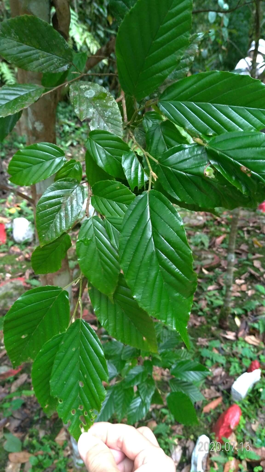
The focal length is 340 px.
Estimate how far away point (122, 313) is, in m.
0.384
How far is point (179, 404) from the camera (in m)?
0.647
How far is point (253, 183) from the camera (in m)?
0.316
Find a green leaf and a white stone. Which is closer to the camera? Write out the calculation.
Green leaf: at (157, 259), depth ≈ 31.4 cm
White stone: at (244, 384), depth ≈ 88.7 cm
Depths: 31.4 < 88.7
Closer: green leaf
